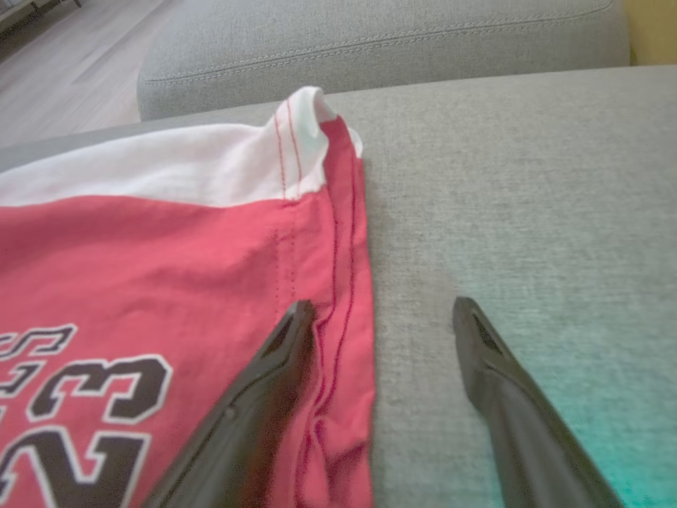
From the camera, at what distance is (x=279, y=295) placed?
102 mm

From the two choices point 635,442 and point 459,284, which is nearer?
point 635,442

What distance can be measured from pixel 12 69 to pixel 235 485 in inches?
98.15

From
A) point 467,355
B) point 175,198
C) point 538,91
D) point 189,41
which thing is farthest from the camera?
point 189,41

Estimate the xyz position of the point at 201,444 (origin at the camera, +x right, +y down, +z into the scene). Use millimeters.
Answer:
(-25, 35, 63)

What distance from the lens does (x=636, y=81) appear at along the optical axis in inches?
6.15

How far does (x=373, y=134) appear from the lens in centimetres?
16.5

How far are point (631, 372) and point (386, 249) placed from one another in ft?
0.25

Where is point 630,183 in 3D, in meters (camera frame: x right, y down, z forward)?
(0.104, -0.026, 0.114)

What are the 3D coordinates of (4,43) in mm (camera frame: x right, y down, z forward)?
(-1927, -1217, 2183)

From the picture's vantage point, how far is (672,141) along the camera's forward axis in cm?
12.4

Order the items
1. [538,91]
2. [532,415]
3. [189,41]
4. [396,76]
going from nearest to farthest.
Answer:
1. [532,415]
2. [538,91]
3. [396,76]
4. [189,41]

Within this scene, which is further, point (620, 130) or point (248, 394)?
point (620, 130)

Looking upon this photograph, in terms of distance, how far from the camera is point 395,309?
10.0 cm

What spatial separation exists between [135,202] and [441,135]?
12.1 cm

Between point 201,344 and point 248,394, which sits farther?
point 201,344

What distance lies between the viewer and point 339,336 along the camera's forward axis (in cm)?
9.4

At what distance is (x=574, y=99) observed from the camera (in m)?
0.16

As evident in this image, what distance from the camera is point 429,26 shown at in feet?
1.09

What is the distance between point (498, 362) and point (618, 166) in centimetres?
10.2

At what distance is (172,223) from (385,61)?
305mm

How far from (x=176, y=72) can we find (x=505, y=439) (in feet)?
1.45

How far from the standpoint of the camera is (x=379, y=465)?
0.07 m
